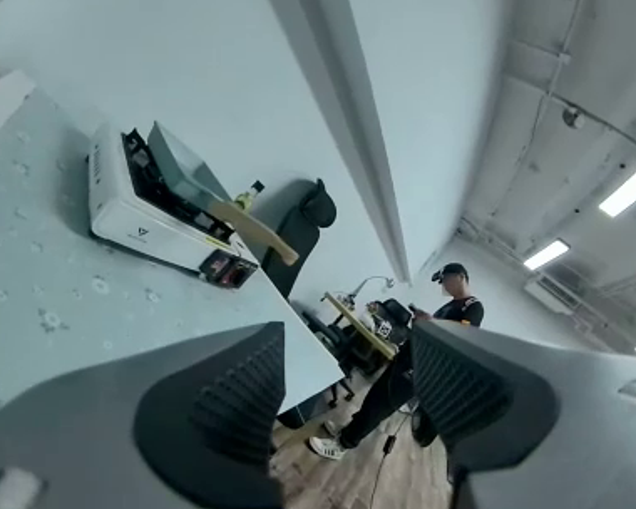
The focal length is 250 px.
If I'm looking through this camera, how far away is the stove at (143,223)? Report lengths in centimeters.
The camera sees the stove at (143,223) at a depth of 29.7 cm.

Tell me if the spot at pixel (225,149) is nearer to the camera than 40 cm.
no

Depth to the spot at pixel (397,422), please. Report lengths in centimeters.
Along the camera's viewing axis, the spot at pixel (397,422) is 215.3 cm out.

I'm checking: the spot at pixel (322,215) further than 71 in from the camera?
no

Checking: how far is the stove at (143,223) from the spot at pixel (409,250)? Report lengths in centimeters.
The distance from the stove at (143,223) to the spot at pixel (409,250) is 261.0 cm.

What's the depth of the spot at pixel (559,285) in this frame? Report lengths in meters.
Along the camera's viewing axis, the spot at pixel (559,285) is 3.156 m out.

